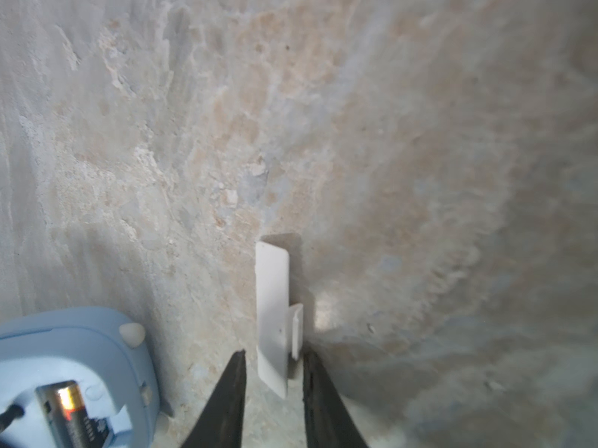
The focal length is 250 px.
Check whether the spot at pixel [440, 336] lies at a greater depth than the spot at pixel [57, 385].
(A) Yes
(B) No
(B)
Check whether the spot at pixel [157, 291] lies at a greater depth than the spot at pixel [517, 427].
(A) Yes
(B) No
(A)
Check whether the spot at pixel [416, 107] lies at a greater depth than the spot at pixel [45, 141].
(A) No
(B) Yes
(A)
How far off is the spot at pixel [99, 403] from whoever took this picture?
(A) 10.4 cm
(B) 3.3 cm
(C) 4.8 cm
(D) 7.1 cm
(A)
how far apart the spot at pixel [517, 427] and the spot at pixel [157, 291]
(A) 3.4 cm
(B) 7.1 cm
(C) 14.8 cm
(C)
